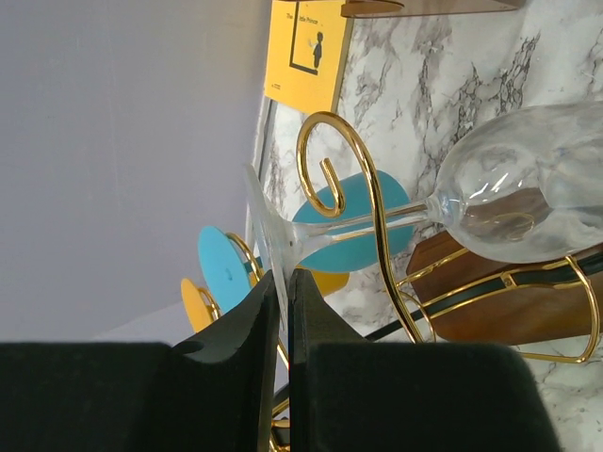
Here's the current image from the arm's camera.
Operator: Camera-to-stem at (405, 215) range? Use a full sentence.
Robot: The stem at (405, 215) lies at roughly 164 mm from the camera.
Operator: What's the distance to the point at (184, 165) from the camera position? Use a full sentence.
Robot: The distance from the camera to the point at (184, 165) is 599 mm.
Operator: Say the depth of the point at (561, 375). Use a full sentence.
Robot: The camera's distance to the point at (561, 375) comes out to 366 mm.
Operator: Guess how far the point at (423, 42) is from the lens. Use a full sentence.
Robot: From the lens, the point at (423, 42) is about 386 mm away.
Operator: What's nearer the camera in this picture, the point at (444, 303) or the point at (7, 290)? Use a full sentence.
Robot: Depth-wise, of the point at (444, 303) and the point at (7, 290), the nearer is the point at (444, 303).
